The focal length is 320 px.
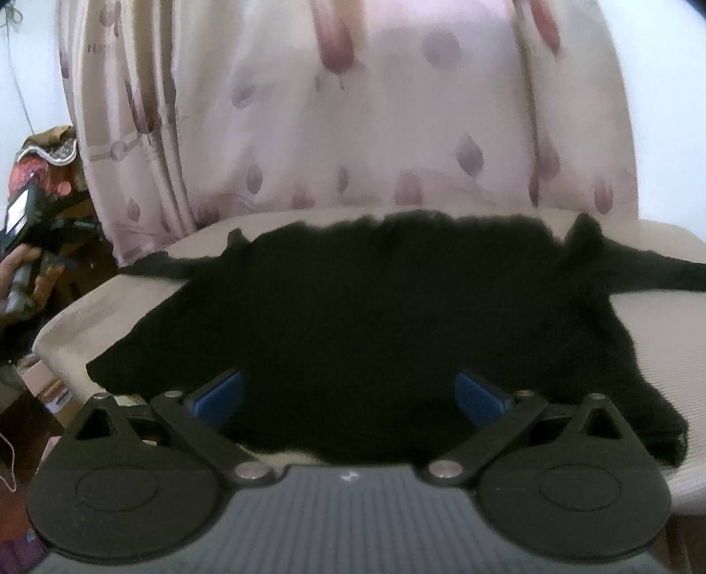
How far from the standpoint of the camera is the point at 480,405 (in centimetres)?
9.8

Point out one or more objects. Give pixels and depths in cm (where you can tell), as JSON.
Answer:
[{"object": "patterned curtain", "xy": [353, 115], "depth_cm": 60.5}, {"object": "beige table", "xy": [653, 335]}]

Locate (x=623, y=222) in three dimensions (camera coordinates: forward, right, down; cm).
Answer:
(48.2, 56.0, -12.7)

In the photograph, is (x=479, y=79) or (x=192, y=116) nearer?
(x=479, y=79)

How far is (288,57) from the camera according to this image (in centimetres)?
59.7

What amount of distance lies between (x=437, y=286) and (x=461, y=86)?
1.481 ft

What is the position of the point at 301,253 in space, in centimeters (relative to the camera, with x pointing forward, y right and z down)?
(46.6, -6.7, -4.5)

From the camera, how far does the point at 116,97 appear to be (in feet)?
2.484

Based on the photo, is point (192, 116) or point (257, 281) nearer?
point (257, 281)

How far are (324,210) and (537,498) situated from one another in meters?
0.710

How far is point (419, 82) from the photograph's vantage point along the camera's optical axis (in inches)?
21.55

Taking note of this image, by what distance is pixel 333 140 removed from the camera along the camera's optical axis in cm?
66.0

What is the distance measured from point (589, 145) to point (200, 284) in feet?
2.356

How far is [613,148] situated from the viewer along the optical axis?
44.8cm

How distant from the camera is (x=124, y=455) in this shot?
0.048 meters

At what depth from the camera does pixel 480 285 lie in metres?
0.315

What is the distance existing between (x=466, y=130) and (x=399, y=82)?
162 millimetres

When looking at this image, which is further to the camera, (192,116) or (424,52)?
(192,116)
